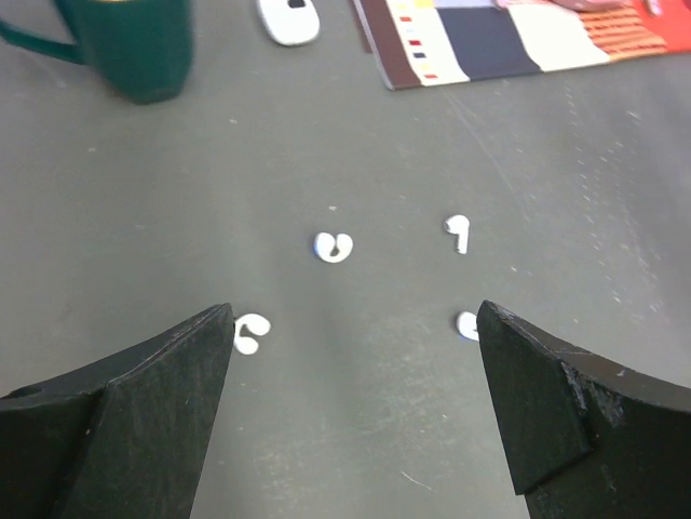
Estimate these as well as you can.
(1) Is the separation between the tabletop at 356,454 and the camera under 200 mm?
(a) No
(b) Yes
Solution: (a) No
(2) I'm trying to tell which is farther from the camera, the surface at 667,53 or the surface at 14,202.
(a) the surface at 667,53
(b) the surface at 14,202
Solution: (a) the surface at 667,53
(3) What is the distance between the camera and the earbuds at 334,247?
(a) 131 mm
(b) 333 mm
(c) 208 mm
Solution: (b) 333 mm
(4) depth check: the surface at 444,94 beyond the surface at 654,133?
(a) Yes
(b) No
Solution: (b) No
